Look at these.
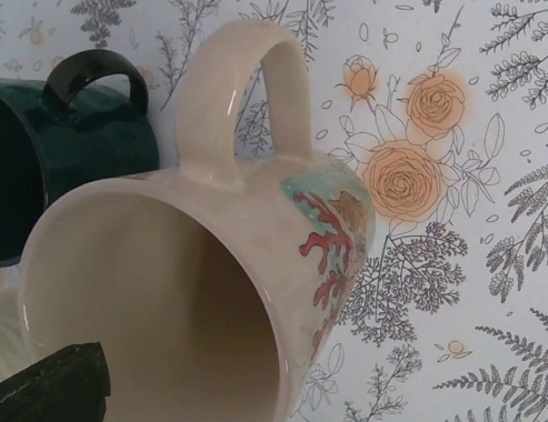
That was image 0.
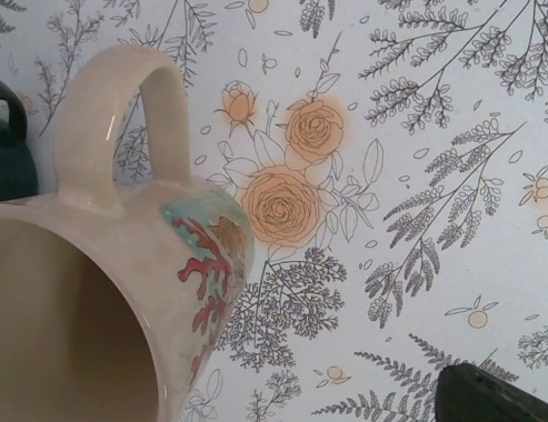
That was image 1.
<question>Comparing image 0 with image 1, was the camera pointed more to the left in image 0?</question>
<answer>yes</answer>
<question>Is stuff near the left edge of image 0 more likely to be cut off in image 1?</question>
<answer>yes</answer>
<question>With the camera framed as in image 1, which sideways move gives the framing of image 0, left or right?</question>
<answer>left</answer>
